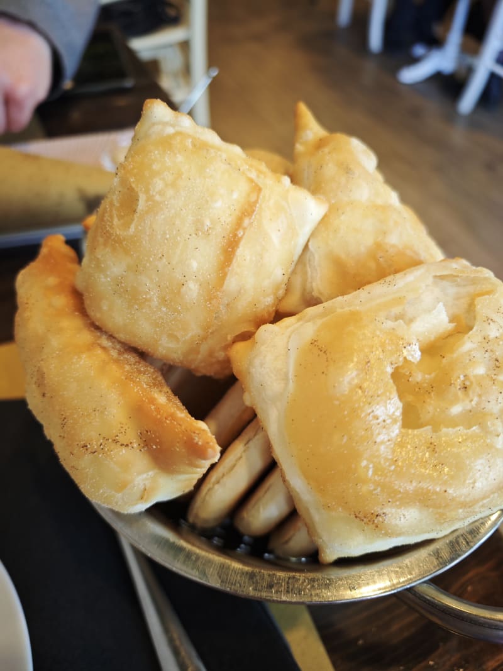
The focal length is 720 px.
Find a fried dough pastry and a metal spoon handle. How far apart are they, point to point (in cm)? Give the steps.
Fried dough pastry: at (192, 243), depth: about 21.3 cm
Metal spoon handle: at (198, 90), depth: about 29.8 cm
Difference in the image plane: about 7.4 cm
Depth difference = 29.8 - 21.3 = 8.5 cm
Straight-line distance = sqrt(difference in the image plane^2 + depth difference^2) = sqrt(7.4^2 + 8.5^2) = 11.3 cm
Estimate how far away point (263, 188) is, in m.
0.221
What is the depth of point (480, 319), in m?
0.212
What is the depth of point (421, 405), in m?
0.202
